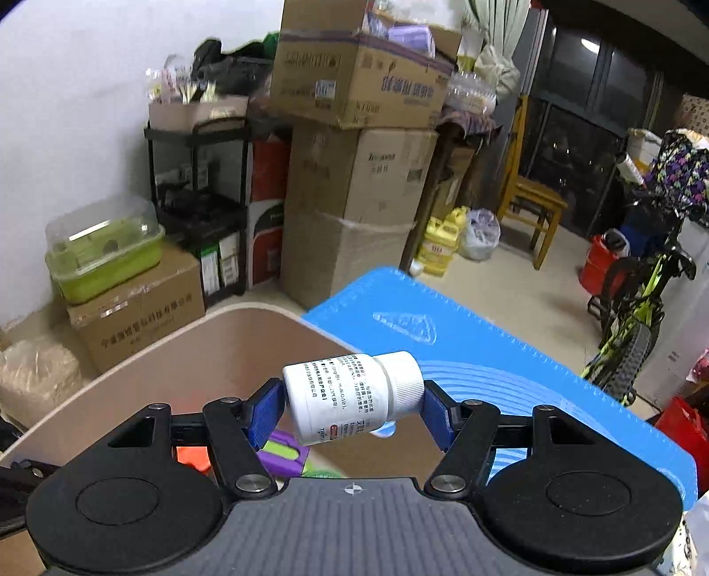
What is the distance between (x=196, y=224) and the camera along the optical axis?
84.8 centimetres

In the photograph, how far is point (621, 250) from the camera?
4.705 feet

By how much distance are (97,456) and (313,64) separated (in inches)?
31.59

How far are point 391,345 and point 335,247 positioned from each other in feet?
1.86

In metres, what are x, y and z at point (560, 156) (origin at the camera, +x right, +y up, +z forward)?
(1.791, 1.347, 2.227)

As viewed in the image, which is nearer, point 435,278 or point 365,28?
point 365,28

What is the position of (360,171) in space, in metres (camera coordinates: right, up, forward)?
(0.016, 0.350, 0.777)

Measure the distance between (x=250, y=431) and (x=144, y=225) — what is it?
87.8 centimetres

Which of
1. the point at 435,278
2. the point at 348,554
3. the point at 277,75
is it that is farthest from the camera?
the point at 435,278

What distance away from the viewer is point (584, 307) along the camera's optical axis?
5.049 ft

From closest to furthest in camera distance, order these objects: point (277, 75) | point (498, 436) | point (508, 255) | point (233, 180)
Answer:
point (498, 436)
point (277, 75)
point (233, 180)
point (508, 255)

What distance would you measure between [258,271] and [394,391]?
3.479ft

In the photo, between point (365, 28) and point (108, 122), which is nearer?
point (365, 28)

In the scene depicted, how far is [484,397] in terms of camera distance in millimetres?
357

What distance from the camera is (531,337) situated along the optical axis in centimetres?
124.6

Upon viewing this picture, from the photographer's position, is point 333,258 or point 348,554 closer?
point 348,554

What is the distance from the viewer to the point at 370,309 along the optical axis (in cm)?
44.3

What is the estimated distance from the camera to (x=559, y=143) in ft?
7.12

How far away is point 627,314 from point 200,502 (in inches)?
38.55

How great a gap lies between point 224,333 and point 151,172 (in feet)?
3.15

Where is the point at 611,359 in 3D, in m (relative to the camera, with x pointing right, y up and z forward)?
(0.670, -0.125, 0.663)

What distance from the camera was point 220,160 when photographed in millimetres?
913

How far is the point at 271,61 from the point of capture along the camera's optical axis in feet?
2.40
